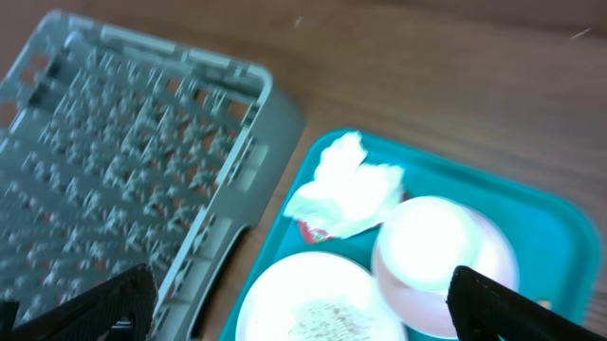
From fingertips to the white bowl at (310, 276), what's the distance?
0.273 m.
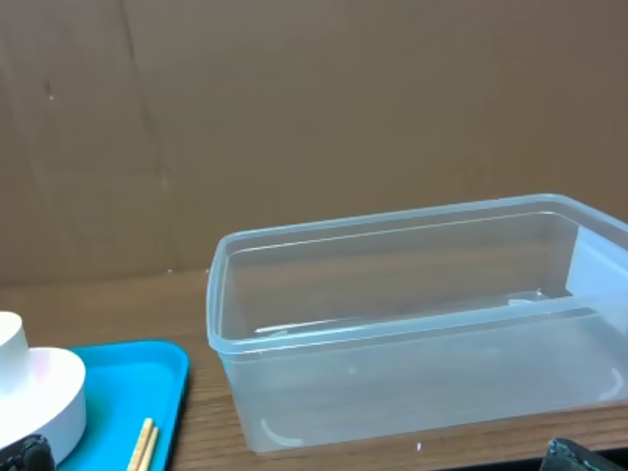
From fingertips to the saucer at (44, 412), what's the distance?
0.319 m.
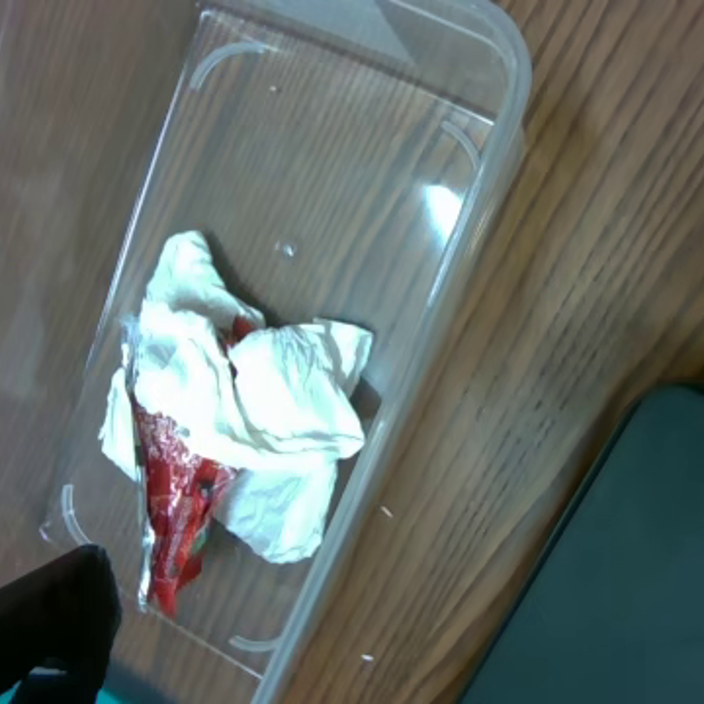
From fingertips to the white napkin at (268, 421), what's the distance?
0.176 m.
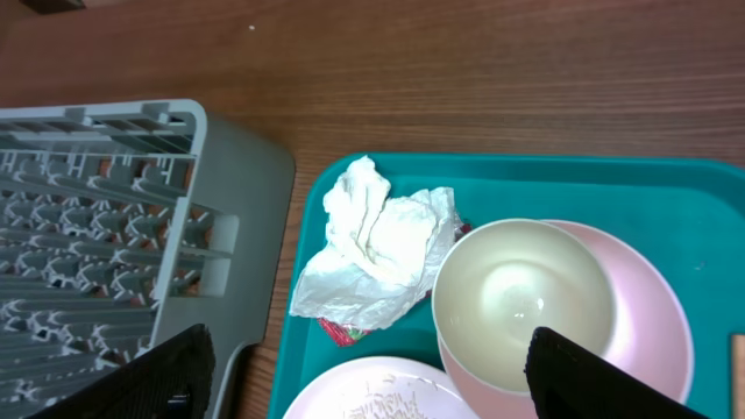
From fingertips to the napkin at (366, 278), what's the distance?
0.175 m.
